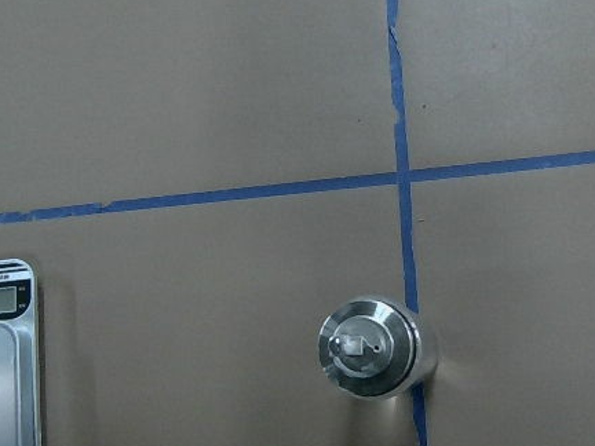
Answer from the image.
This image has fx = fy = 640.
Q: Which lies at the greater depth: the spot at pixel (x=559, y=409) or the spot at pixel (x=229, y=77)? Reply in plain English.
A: For the spot at pixel (x=559, y=409) versus the spot at pixel (x=229, y=77), the deeper object is the spot at pixel (x=229, y=77).
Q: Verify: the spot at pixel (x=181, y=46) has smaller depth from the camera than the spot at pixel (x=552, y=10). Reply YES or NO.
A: NO
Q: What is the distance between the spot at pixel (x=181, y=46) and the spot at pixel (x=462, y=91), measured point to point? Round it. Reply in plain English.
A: Measured in 3D, the distance from the spot at pixel (x=181, y=46) to the spot at pixel (x=462, y=91) is 25 cm.
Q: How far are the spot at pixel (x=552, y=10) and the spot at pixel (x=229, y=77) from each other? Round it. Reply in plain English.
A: Going straight from the spot at pixel (x=552, y=10) to the spot at pixel (x=229, y=77) covers 28 cm.
